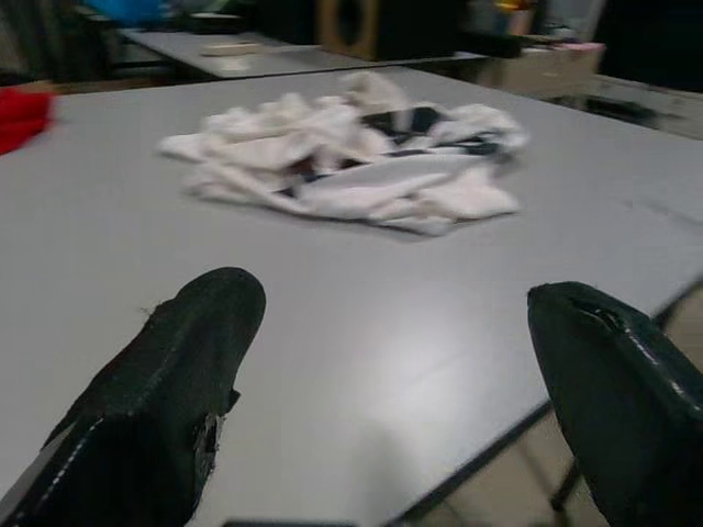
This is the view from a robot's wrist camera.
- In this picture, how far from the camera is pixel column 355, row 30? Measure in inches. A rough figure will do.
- Around 37 inches.
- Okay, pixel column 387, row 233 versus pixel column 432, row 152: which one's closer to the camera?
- Pixel column 387, row 233 is closer.
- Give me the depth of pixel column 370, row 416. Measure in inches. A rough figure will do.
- It's 8 inches away.
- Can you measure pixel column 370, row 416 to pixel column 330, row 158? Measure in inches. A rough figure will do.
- It's about 10 inches.
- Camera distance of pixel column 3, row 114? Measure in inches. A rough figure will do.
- 18 inches or so.
